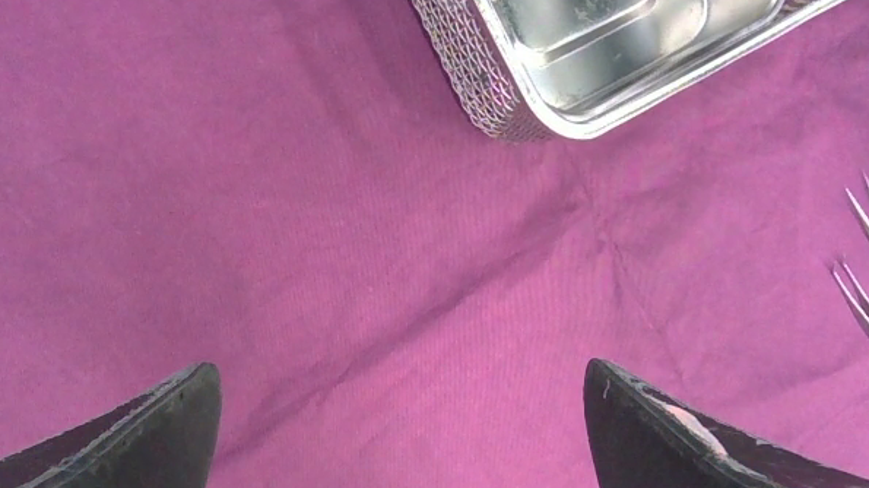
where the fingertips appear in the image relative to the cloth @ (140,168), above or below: below
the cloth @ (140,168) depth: 26cm
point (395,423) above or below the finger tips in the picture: below
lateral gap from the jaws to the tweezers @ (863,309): right 28cm
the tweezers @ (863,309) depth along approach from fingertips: 16cm
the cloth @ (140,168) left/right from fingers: left 11cm
